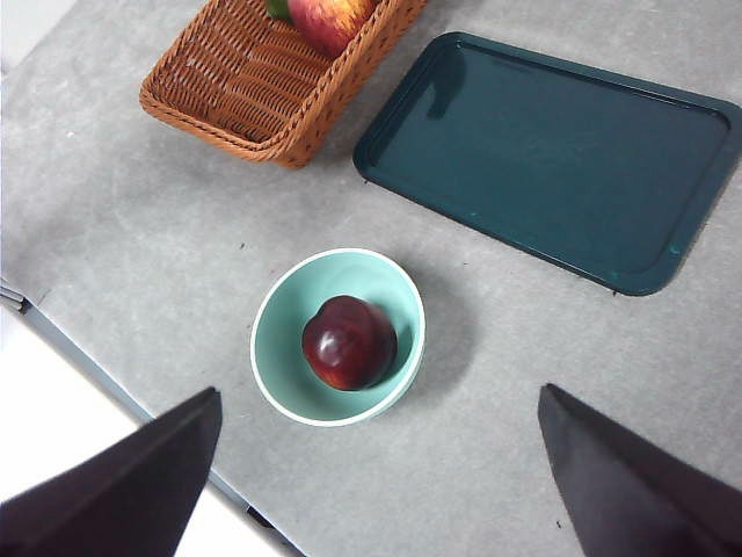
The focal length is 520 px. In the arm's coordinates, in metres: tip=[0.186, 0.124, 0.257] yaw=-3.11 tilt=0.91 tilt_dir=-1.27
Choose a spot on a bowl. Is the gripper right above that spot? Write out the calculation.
Bowl: at (279, 371)
Spot straight below the gripper: (504, 500)
Gap right in the image ≈ -0.143 m
Gap up in the image ≈ 0.083 m
Image right, in the arm's axes = (cos(yaw), sin(yaw)) = (cos(-3.11), sin(-3.11)) = (-1.000, -0.032)
Image up, in the arm's axes = (-sin(yaw), cos(yaw)) = (0.032, -1.000)
Move = gap right × image right + gap up × image up = -0.143 × (-1.000, -0.032) + 0.083 × (0.032, -1.000) = (0.146, -0.078) m
New position = tip + move = (0.186, 0.124) + (0.146, -0.078) = (0.332, 0.046) m
Length of the move = √(0.146² + (-0.078)²) = 0.166 m
Lined up (within 0.02 m)? 0.166 ≥ 0.02, so no
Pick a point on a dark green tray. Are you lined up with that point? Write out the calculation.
Dark green tray: at (557, 152)
Spot straight below the gripper: (504, 500)
Gap right in the image ≈ 0.067 m
Gap up in the image ≈ 0.243 m
Image right, in the arm's axes = (cos(yaw), sin(yaw)) = (cos(-3.11), sin(-3.11)) = (-1.000, -0.032)
Image up, in the arm's axes = (-sin(yaw), cos(yaw)) = (0.032, -1.000)
Move = gap right × image right + gap up × image up = 0.067 × (-1.000, -0.032) + 0.243 × (0.032, -1.000) = (-0.059, -0.245) m
New position = tip + move = (0.186, 0.124) + (-0.059, -0.245) = (0.127, -0.121) m
Length of the move = √((-0.059)² + (-0.245)²) = 0.252 m
Lined up (within 0.02 m)? 0.252 ≥ 0.02, so no
